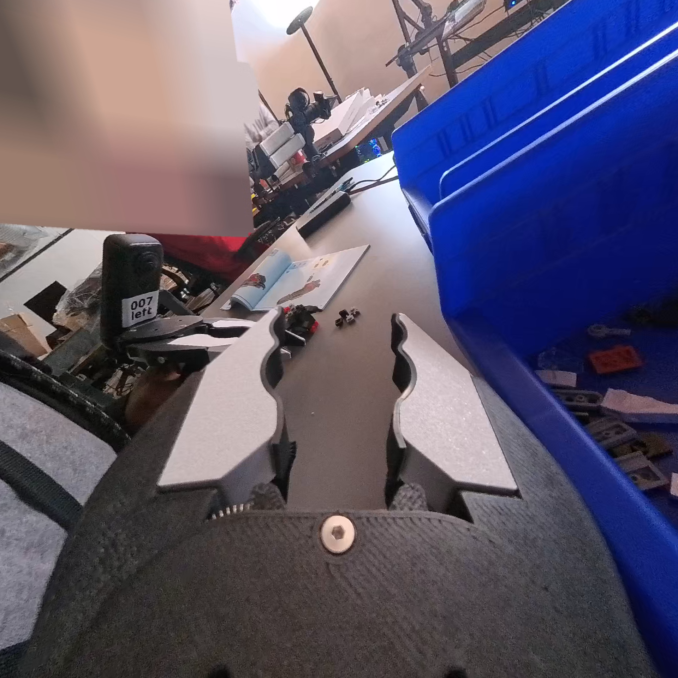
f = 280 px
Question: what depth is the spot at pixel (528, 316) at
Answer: 14.9 cm

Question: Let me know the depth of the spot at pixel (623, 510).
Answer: 7.1 cm

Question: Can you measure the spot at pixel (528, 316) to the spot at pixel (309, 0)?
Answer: 515.3 cm

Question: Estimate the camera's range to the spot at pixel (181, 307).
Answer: 181.5 cm

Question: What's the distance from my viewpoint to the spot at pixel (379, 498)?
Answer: 16.0 cm

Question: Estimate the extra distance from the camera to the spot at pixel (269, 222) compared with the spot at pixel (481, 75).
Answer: 119.5 cm

